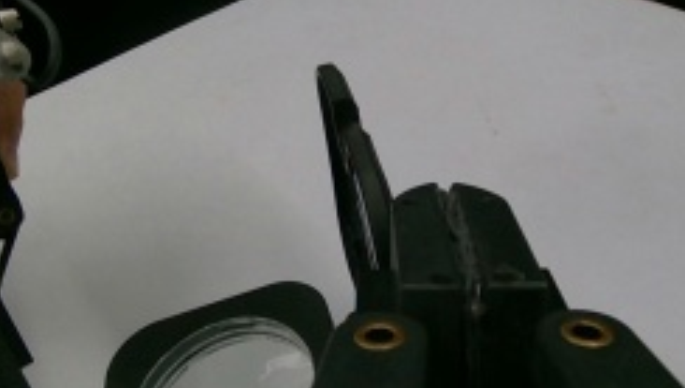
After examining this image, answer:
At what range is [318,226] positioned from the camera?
34.3 cm

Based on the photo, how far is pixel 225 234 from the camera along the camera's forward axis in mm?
355

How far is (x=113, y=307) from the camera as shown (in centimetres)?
33.3

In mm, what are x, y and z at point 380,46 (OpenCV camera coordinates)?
(30, -114, 470)

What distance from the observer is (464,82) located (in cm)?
41.2

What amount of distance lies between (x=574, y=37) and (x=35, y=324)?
1.261 feet

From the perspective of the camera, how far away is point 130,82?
505 millimetres

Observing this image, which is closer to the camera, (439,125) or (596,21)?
(439,125)

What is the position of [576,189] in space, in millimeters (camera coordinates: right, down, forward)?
(126, -2, 319)

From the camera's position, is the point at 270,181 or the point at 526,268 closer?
the point at 526,268

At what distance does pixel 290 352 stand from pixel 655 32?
0.36 meters

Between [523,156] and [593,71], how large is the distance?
95mm

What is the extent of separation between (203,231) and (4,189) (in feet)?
0.53

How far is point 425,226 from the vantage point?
9.6cm

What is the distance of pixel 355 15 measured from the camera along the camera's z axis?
51.3 cm

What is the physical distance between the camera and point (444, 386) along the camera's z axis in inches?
3.09

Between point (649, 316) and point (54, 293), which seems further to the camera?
point (54, 293)

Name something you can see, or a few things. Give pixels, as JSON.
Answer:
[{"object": "raised lid", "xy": [349, 172]}]
